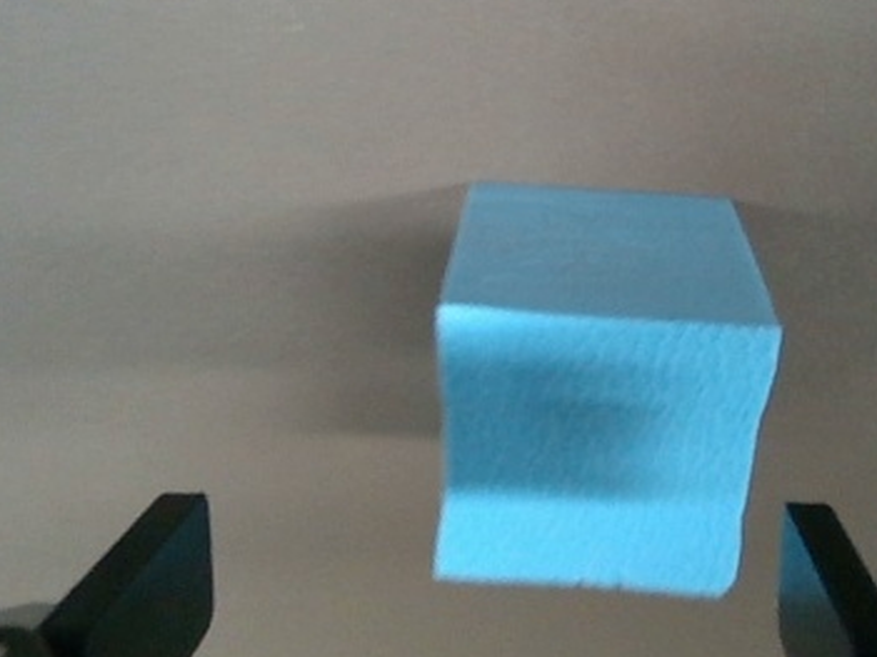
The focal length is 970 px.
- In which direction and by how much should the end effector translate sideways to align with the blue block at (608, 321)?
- 19 millimeters to the right
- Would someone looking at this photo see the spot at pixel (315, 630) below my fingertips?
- yes
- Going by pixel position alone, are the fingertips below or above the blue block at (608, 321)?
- below
